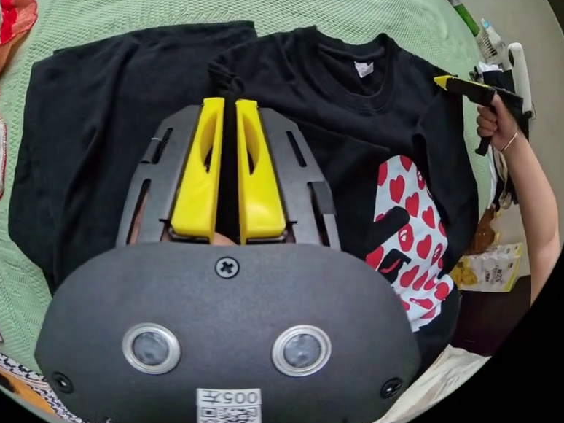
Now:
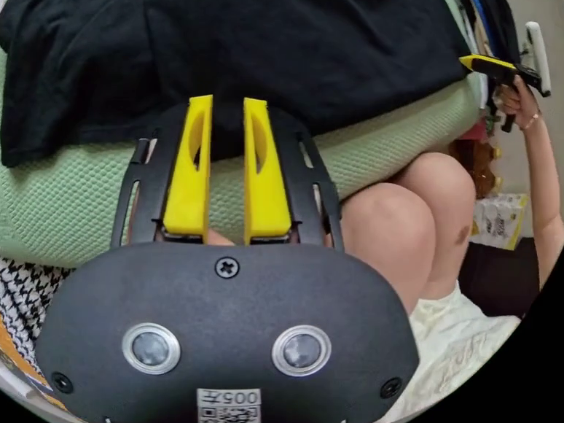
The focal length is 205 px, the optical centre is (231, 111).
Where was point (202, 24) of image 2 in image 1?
hidden
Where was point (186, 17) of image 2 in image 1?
hidden
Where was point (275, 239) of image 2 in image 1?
on the gripper
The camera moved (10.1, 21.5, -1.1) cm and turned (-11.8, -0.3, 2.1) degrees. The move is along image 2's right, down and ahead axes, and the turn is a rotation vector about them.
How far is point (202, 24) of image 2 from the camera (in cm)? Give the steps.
Match in image 1: hidden, so can't triangulate
Estimated depth ≈ 21.1 cm
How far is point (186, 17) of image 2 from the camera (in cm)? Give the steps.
Match in image 1: hidden, so can't triangulate
Estimated depth ≈ 20.8 cm
